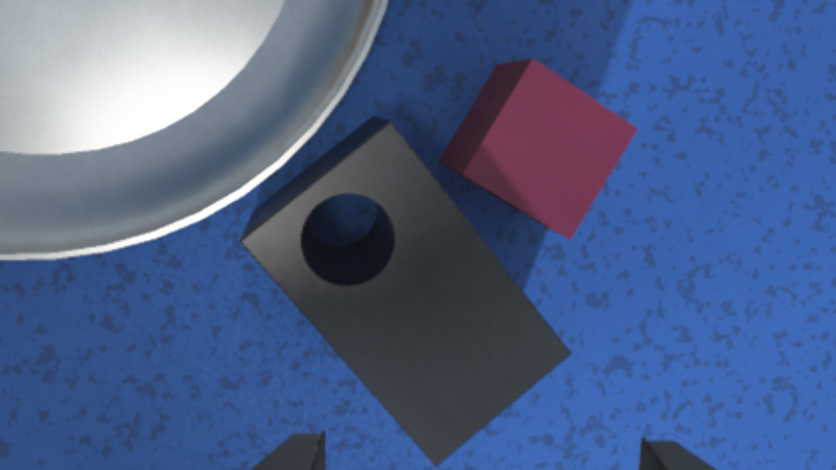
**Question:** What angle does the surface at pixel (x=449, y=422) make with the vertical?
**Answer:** 90°.

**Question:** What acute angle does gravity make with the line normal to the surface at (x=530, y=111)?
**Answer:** 0°.

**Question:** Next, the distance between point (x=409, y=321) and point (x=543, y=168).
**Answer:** 5.8 centimeters.

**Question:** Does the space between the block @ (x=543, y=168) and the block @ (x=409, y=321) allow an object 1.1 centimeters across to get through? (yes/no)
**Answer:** No.

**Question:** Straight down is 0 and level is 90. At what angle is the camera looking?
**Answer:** 15°.

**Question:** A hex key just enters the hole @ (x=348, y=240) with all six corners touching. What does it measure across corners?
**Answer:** 2.5 centimeters.

